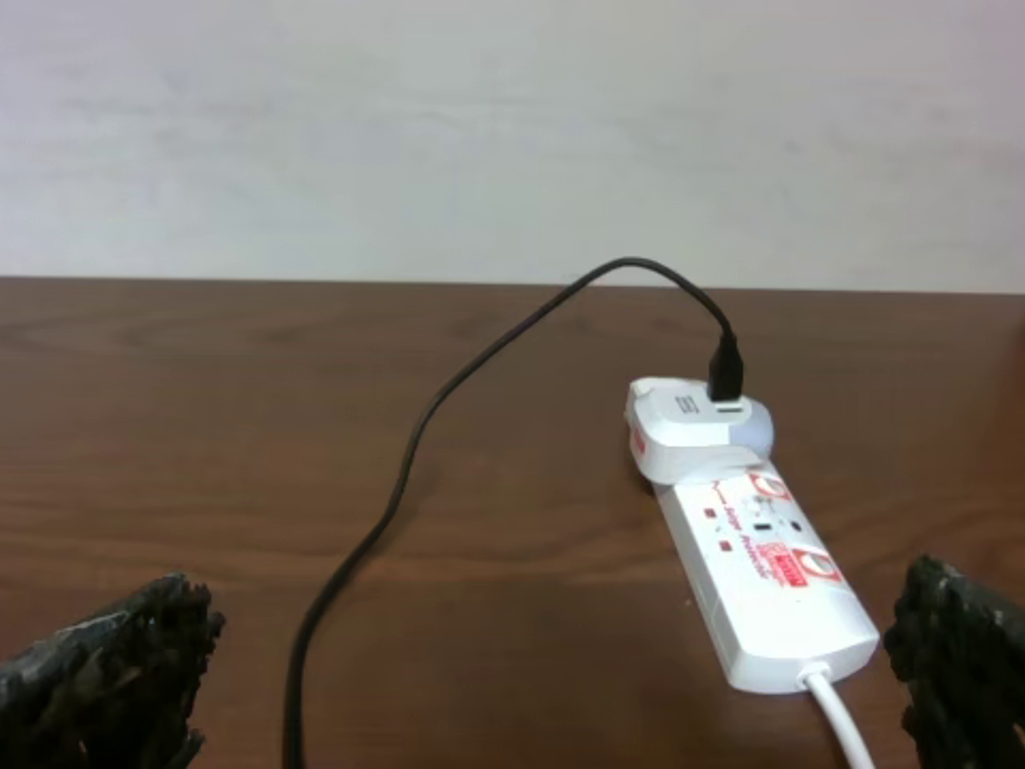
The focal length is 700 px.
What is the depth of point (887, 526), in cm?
36.6
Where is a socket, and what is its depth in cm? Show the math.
Location: (763, 560)
Opposite edges: (696, 602), (827, 551)
Span in pixels = √((827 − 696)² + (602 − 551)²) = 141 px
Physical span ≈ 6.3 cm
Distance = focal length × physical span ÷ span in pixels = 700 × 6.3 ÷ 141 = 31.3 cm
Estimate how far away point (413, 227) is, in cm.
58.8
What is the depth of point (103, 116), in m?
0.517
